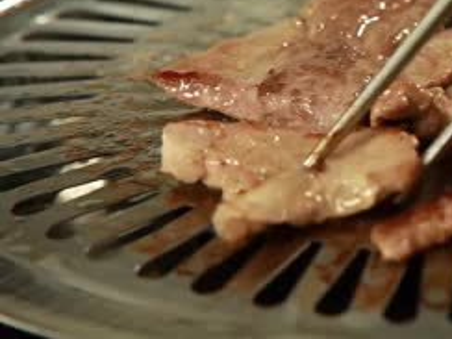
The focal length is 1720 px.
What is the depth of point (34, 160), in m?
0.400
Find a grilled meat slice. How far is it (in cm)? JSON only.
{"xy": [356, 32], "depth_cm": 43.4}
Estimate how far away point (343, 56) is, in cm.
41.9
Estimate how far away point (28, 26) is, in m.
0.477
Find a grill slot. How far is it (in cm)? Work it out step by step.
Pixel: (67, 188)
Opposite edges: (12, 210), (128, 169)
Size in pixels = sqrt((128 - 12)^2 + (210 - 169)^2) = 123 px
Actual size: about 2.8 cm
Distance = focal length * actual size / size in pixels = 1720 * 2.8 / 123 = 39.2 cm
